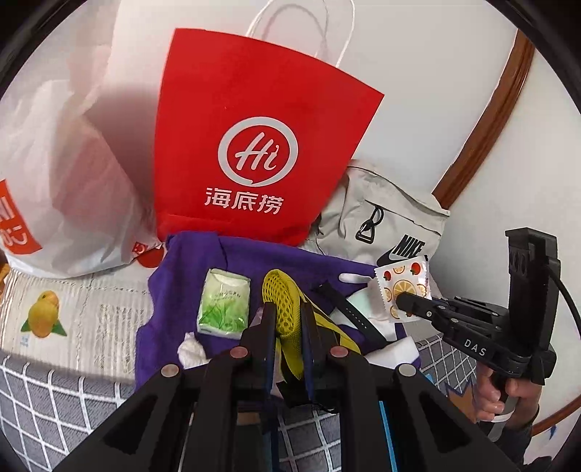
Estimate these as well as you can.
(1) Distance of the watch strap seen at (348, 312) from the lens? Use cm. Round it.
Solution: 29
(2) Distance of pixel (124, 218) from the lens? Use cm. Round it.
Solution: 21
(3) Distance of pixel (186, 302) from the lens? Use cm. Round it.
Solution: 23
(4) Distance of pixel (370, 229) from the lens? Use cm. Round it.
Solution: 35
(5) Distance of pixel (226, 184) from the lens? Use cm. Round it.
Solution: 24
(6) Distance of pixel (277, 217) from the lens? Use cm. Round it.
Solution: 30
